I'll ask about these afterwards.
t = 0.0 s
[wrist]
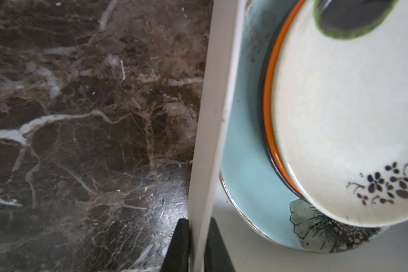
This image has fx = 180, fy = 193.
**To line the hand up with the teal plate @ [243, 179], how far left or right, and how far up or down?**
Right 1.4 in and up 0.1 in

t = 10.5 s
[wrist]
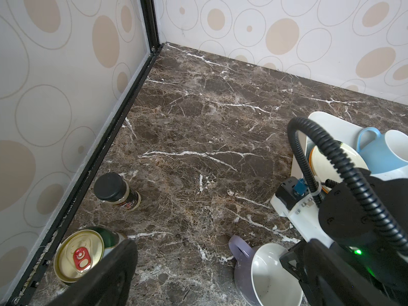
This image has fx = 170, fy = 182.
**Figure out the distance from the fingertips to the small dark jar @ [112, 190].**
9.2 in

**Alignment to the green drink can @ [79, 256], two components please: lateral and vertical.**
Left 6.7 in and down 4.4 in

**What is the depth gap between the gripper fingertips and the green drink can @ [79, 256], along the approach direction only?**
3.0 in

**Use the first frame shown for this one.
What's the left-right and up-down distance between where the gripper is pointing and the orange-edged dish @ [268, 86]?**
Right 1.7 in and up 2.5 in

